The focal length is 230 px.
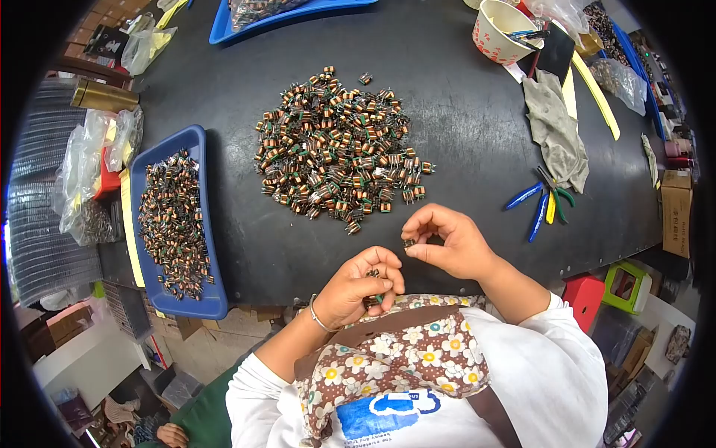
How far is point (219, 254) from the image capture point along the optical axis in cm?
34.4

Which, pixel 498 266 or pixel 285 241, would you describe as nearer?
pixel 498 266

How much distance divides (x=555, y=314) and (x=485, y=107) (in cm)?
32.7

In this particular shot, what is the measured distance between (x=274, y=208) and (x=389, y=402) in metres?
0.291

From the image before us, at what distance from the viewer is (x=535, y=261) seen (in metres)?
0.308

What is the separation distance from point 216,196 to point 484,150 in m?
0.434

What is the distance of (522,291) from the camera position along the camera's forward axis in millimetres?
241

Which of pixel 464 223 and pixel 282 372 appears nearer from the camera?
pixel 464 223

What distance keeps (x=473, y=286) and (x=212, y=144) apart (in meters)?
0.496

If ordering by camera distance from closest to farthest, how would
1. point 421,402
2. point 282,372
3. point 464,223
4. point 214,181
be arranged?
point 421,402
point 464,223
point 282,372
point 214,181

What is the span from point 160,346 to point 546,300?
2.290 metres

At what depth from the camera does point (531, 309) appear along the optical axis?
24.1cm

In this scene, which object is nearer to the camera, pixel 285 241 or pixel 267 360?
pixel 267 360

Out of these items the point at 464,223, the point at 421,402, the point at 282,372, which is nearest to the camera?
the point at 421,402

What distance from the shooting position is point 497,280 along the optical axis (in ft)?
0.792

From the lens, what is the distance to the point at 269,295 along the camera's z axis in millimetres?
350

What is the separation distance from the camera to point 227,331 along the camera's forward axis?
1.170 meters

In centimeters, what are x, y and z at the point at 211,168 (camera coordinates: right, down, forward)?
(-24.8, -11.3, 32.1)

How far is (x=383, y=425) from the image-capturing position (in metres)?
0.145

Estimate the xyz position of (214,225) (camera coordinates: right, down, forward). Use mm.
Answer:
(-243, -17, 336)

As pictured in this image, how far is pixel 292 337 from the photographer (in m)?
0.276

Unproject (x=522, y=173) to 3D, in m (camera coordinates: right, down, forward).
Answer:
(0.268, -0.100, 0.289)

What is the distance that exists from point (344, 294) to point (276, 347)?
131 millimetres
